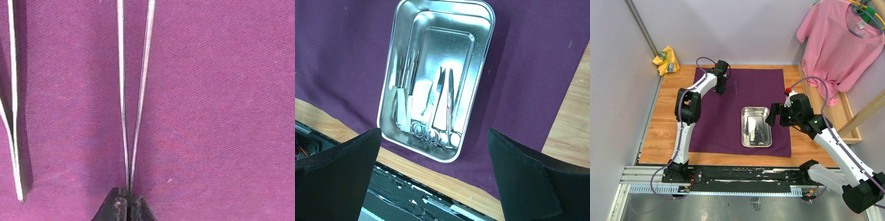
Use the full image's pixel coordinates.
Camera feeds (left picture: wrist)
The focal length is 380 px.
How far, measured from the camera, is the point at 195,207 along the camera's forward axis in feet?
0.493

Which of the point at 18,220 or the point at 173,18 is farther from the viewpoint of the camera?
the point at 18,220

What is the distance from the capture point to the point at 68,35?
0.132 meters

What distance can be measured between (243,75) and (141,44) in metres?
0.038

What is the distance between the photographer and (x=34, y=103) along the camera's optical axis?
13.8 cm

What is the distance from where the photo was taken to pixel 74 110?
0.457 feet

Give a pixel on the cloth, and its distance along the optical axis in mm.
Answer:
(269,63), 135 mm

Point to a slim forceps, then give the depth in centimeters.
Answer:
(121, 15), 13.1 centimeters

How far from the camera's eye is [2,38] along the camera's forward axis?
0.132m

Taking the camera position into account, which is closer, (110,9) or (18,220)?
(110,9)

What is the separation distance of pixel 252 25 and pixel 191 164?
5.4 cm

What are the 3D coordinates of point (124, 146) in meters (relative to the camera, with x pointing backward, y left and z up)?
(-0.143, 0.009, -0.014)

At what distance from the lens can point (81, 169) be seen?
5.73 inches

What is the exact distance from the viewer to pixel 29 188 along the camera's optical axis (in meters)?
0.148

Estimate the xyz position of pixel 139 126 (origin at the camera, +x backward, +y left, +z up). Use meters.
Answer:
(-0.141, 0.003, -0.006)

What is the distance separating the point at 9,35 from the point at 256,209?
4.52 inches

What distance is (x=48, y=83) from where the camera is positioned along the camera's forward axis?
0.137 meters

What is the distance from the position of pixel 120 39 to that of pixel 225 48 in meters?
0.036
